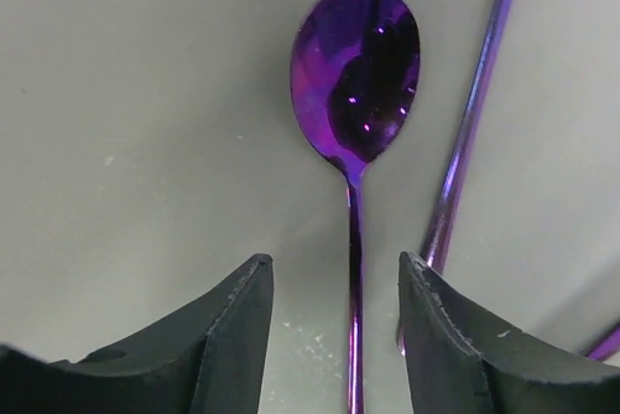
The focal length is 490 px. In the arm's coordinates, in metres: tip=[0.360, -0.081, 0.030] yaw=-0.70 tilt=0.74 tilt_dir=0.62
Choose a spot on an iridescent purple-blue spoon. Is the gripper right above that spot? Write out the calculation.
Iridescent purple-blue spoon: at (355, 53)
Spot straight below the gripper: (324, 253)
Offset right in the image ≈ 0.005 m
Offset up in the image ≈ 0.061 m
Image right, in the arm's axes = (cos(yaw), sin(yaw)) = (cos(-0.70), sin(-0.70)) = (0.765, -0.644)
Image up, in the arm's axes = (-sin(yaw), cos(yaw)) = (0.644, 0.765)
Move = offset right × image right + offset up × image up = 0.005 × (0.765, -0.644) + 0.061 × (0.644, 0.765) = (0.043, 0.043) m
Target = tip + move = (0.360, -0.081) + (0.043, 0.043) = (0.403, -0.038) m
Length of the move = √(0.043² + 0.043²) = 0.061 m
Lined up (within 0.02 m)? 0.061 ≥ 0.02, so no
